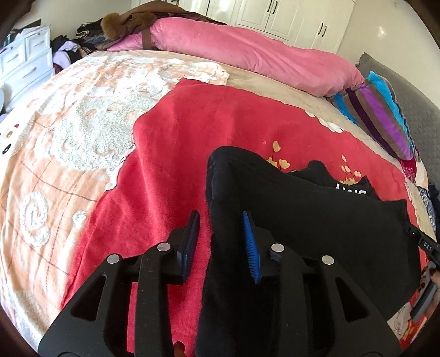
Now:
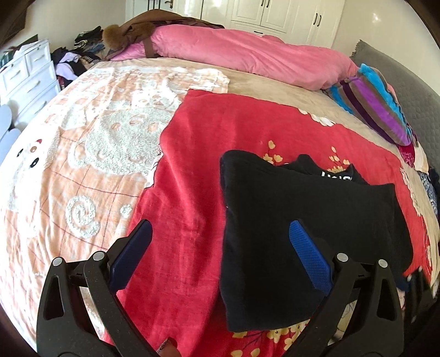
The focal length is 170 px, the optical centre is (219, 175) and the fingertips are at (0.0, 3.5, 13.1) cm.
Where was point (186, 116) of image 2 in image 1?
[171, 102]
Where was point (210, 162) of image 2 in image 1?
[195, 161]
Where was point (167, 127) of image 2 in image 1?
[145, 113]
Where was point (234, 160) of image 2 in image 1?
[228, 161]
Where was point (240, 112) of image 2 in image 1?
[239, 105]
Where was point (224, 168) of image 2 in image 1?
[213, 171]
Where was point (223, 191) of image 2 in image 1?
[209, 205]
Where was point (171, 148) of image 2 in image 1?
[144, 139]
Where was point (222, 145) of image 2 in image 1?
[213, 140]
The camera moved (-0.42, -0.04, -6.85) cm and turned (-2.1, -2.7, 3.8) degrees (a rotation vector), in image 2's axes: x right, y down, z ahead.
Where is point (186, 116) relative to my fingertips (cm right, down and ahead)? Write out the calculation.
In image 1: (171, 102)
Lens distortion: too large to triangulate
Depth by eye ≈ 28.2 cm
Right of the camera ≈ -5.9 cm
Down from the camera ≈ -10.4 cm
From the fingertips = (right, down, depth) - fingertips = (-5.9, -10.4, 28.2) - (0.0, 3.5, 13.1) = (-5.9, -13.9, 15.1) cm
Between the fingers? no
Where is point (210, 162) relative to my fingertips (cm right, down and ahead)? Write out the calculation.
In image 1: (195, 161)
Lens distortion: small
Without the rotation = (195, 161) rotated by (2.1, 2.7, -3.8) degrees = (202, 156)
Disparity in x = 202 - 210 = -8 px, too small to triangulate
Depth by eye ≈ 24.0 cm
Right of the camera = (x - centre x) × depth / focal length = (210 - 219) × 24.0 / 170 = -1.3 cm
Down from the camera = (y - centre y) × depth / focal length = (162 - 175) × 24.0 / 170 = -1.8 cm
From the fingertips = (right, down, depth) - fingertips = (-1.3, -1.8, 24.0) - (0.0, 3.5, 13.1) = (-1.3, -5.3, 10.9) cm
Between the fingers? no
